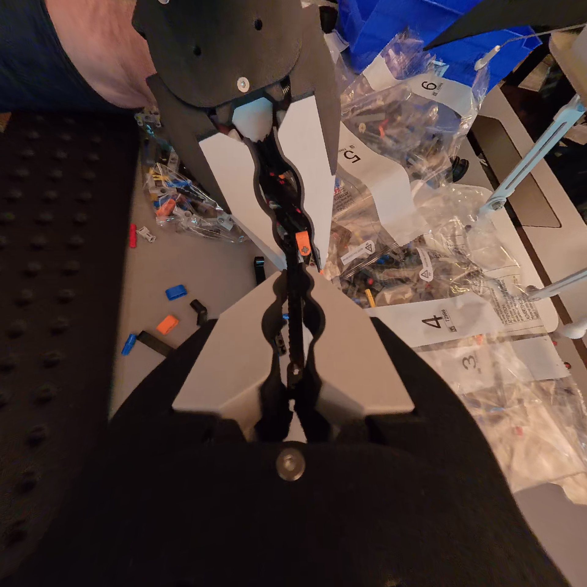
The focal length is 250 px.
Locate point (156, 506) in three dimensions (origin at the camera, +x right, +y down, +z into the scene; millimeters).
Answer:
(-24, 38, 43)

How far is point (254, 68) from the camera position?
119 millimetres

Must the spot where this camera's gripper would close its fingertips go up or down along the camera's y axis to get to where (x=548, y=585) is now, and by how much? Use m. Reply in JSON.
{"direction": "down", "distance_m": 0.061}

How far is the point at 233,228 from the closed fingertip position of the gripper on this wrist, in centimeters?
12.4

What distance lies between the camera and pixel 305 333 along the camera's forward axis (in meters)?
0.218

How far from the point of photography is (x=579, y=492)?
0.220 meters

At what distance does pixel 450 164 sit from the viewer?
0.247m

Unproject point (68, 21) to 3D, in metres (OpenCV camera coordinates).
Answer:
(-0.153, -0.185, 0.168)

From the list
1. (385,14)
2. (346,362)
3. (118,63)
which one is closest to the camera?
(346,362)

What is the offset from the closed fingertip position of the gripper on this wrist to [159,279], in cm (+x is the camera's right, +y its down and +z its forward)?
(-11.8, 0.3, 6.3)

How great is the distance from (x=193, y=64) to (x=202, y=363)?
13.7 centimetres

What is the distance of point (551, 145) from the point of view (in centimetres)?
26.3

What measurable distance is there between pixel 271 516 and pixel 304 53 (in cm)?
17.6

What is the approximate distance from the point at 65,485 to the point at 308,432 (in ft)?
0.496

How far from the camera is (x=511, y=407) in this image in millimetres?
210

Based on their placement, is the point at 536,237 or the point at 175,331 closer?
the point at 175,331

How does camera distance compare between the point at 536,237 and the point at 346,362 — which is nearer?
the point at 346,362

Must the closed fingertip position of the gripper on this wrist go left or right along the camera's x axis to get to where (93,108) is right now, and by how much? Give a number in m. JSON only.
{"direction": "left", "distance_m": 0.182}

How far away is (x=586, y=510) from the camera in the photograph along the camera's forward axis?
23.2 centimetres

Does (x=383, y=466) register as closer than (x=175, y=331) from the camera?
Yes

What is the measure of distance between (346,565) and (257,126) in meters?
0.187

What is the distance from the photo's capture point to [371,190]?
0.771ft

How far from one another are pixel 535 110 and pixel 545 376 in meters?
2.463

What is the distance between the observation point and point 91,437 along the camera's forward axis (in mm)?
155

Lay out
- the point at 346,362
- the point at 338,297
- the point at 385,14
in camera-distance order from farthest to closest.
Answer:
the point at 385,14, the point at 338,297, the point at 346,362

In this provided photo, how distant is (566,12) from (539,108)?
2316 millimetres

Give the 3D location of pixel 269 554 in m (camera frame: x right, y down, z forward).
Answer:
(-0.004, 0.041, 0.039)
